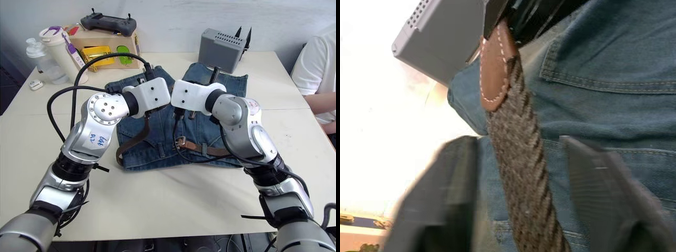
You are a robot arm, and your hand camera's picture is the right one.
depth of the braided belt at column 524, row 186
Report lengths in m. Roughly 0.081m from the viewpoint.
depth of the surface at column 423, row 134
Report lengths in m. It's roughly 0.622m from the lens.
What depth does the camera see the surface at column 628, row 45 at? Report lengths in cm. The depth is 24.6cm.
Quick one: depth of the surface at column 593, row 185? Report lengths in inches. The surface at column 593, row 185 sits about 3.0in away.
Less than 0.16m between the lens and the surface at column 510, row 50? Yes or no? Yes.
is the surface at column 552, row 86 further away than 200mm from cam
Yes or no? Yes.
